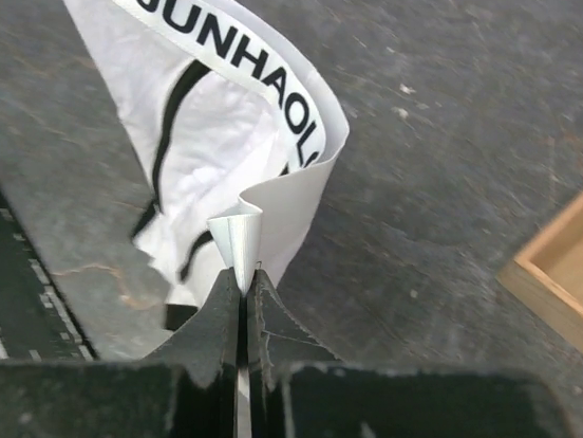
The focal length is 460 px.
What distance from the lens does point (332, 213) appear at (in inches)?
15.05

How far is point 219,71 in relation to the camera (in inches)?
8.91

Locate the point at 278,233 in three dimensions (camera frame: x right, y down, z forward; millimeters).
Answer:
(-6, 6, 175)

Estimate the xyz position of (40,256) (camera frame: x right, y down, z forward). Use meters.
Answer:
(-0.231, 0.035, 0.399)

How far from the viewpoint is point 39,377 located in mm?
32

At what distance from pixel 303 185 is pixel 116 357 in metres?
0.26

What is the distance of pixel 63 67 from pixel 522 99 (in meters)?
0.45

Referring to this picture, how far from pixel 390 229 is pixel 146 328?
0.21 m

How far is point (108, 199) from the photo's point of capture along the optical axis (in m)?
0.41

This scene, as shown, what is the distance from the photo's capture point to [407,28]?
441 mm

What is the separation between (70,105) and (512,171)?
42.2 centimetres

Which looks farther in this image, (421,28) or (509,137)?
(421,28)

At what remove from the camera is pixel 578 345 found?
0.32m

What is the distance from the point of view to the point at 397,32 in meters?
0.44

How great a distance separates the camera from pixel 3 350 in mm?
366

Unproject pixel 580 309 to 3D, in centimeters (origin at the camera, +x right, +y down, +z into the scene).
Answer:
(17.2, 5.5, 28.8)

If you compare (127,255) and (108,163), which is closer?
(127,255)

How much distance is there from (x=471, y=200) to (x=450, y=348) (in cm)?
11.7

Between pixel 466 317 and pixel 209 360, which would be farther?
pixel 466 317

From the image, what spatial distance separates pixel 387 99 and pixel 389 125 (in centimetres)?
2.6

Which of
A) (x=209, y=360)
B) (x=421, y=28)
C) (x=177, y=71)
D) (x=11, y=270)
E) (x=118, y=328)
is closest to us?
(x=209, y=360)

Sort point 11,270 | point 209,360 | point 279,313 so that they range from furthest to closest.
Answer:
point 11,270 > point 279,313 > point 209,360

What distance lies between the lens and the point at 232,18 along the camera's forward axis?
0.21 meters
